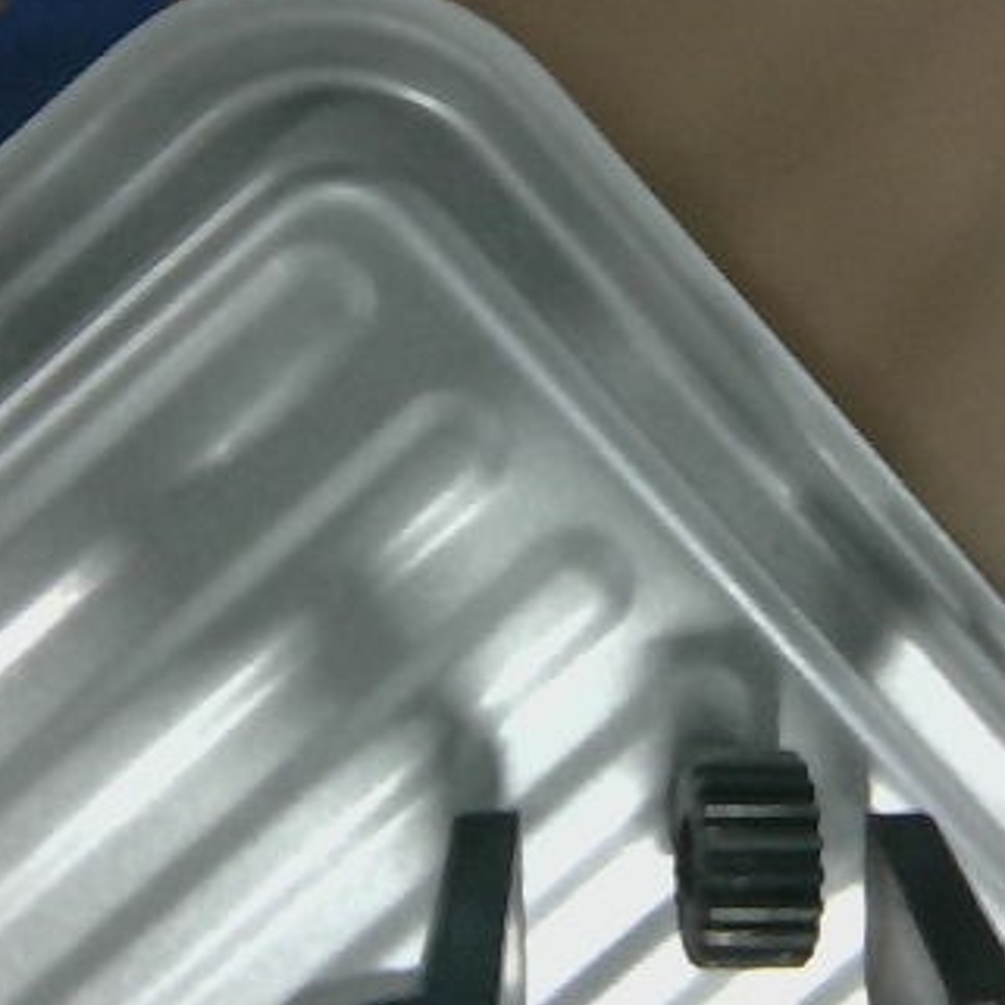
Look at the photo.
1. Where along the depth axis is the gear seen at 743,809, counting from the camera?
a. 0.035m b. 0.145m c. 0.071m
b
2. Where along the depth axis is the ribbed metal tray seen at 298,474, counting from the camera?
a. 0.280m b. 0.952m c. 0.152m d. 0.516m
c
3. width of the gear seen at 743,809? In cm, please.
1.5cm
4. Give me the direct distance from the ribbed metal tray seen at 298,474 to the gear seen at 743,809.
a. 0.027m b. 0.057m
b
